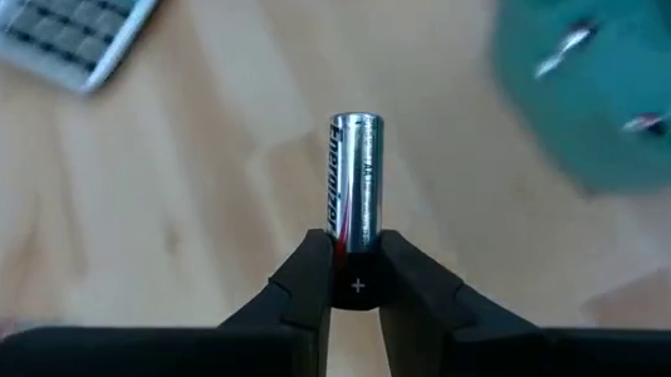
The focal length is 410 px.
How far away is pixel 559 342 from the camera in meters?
0.04

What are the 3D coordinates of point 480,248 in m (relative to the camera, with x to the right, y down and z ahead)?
(0.078, 0.032, 0.224)

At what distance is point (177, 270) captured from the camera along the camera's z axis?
0.764 ft

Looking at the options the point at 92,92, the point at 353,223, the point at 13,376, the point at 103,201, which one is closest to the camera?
the point at 13,376

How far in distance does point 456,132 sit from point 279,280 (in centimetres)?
19.3

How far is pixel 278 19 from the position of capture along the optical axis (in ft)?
0.91

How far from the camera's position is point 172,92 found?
0.879 ft

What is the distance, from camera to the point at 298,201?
0.785 feet

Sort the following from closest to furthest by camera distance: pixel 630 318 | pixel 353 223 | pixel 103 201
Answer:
pixel 353 223
pixel 630 318
pixel 103 201

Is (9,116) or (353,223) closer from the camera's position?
(353,223)

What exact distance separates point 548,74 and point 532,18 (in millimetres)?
39

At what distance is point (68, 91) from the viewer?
10.86 inches

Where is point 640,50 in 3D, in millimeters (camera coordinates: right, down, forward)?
(179, -81, 244)

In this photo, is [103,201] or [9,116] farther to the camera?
[9,116]

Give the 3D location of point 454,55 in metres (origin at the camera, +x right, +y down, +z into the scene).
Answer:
(0.075, -0.084, 0.258)

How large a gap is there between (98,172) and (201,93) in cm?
8.4

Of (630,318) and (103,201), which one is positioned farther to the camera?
(103,201)

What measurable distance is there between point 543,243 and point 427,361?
181mm

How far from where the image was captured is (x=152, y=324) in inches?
8.87

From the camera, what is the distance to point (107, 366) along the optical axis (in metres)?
0.04

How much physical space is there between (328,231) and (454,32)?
0.704 ft

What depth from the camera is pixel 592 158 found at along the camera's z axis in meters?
0.23

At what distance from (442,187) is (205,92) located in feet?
0.54
